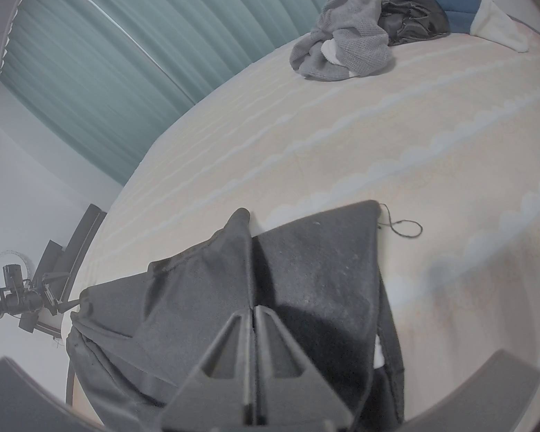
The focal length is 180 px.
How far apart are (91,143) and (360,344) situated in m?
2.69

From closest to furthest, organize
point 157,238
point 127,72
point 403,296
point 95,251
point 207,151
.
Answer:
point 403,296 → point 157,238 → point 207,151 → point 95,251 → point 127,72

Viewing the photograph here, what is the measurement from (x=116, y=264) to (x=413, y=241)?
478 millimetres

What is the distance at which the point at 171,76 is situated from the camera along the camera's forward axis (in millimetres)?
1119

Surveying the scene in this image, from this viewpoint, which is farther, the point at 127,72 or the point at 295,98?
the point at 127,72

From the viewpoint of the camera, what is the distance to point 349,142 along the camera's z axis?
0.15 m

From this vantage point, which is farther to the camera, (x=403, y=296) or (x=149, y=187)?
(x=149, y=187)

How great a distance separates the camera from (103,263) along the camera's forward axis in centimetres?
37.0

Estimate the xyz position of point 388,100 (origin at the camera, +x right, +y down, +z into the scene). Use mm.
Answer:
(128, -119, 151)

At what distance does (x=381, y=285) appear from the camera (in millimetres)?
83

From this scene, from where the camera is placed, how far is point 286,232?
0.12m

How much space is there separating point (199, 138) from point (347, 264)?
1.524 feet

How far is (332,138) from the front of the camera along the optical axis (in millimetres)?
161

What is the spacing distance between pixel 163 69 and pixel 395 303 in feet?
6.05

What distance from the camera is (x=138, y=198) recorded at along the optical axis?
1.521 ft

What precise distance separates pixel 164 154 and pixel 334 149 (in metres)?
0.69

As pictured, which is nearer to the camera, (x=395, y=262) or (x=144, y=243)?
(x=395, y=262)

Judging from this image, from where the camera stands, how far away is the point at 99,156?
5.195 ft

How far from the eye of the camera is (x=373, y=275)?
7.9 cm

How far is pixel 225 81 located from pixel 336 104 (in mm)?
1463

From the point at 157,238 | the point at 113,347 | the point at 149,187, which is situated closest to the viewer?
the point at 113,347

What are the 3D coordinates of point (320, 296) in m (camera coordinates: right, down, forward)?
(0.028, 0.042, 0.090)

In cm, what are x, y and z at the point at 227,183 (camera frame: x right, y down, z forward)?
(-5.1, -4.0, 21.0)
